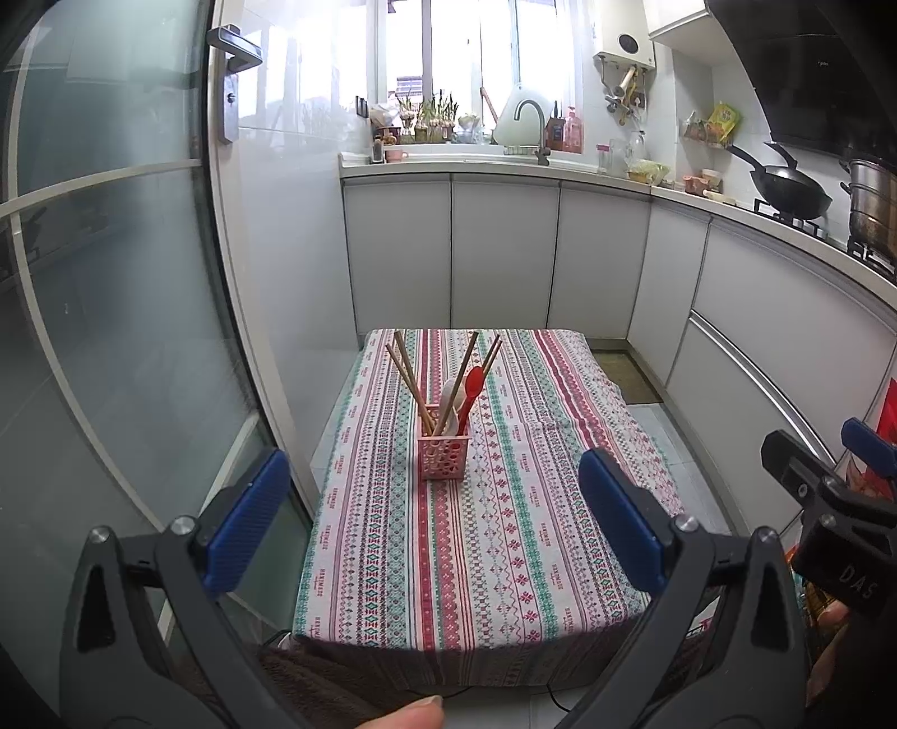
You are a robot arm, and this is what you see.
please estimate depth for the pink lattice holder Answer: 49.6 centimetres
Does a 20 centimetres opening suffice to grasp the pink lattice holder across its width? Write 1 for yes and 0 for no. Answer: 1
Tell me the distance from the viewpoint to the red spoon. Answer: 47.6 centimetres
